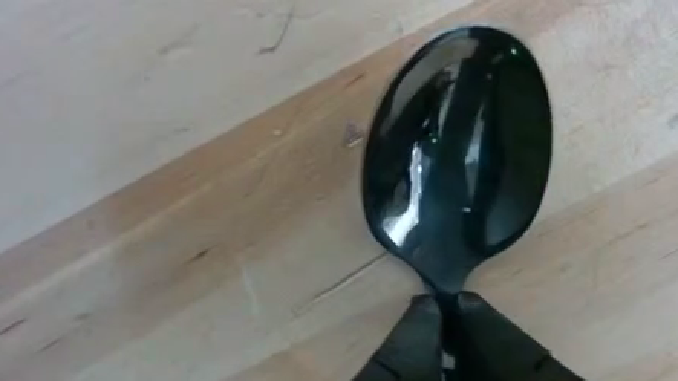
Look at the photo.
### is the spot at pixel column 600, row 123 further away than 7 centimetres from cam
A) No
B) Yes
B) Yes

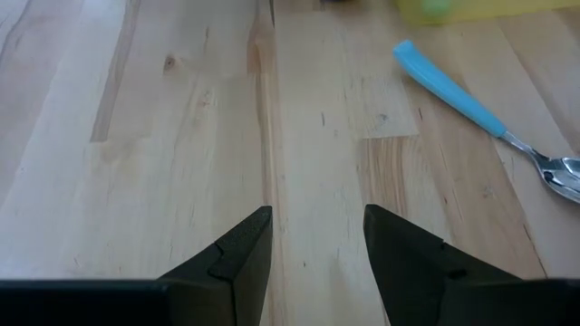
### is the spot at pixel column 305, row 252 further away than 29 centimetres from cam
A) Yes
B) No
B) No

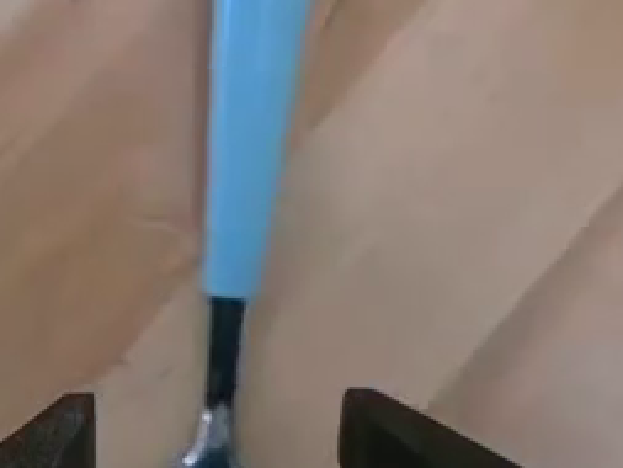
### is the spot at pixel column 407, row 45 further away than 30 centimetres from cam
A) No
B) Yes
A) No

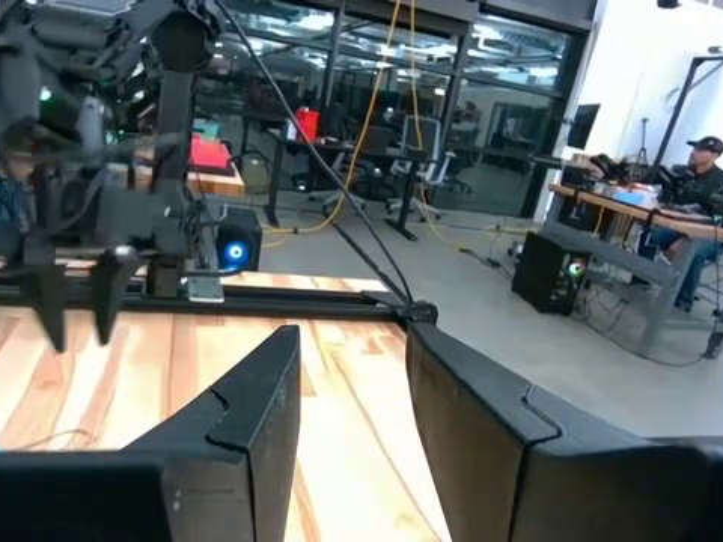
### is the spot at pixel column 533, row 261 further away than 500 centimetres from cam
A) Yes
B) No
B) No

